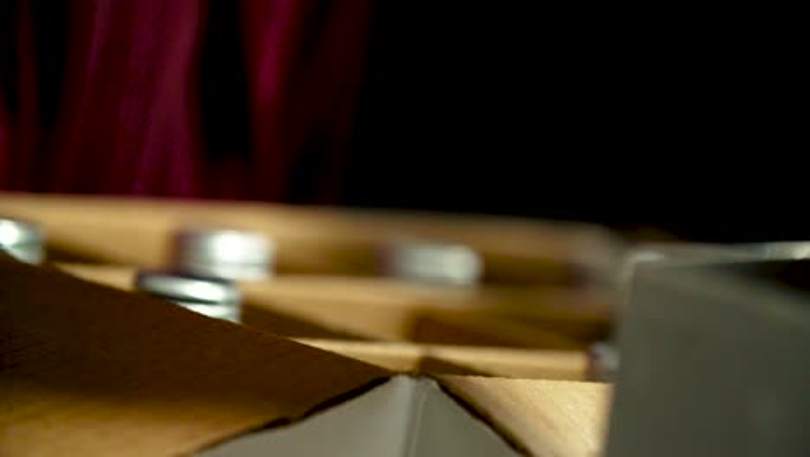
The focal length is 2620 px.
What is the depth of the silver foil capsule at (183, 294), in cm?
54.3
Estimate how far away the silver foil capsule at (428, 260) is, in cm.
64.6
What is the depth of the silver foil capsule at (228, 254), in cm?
61.3
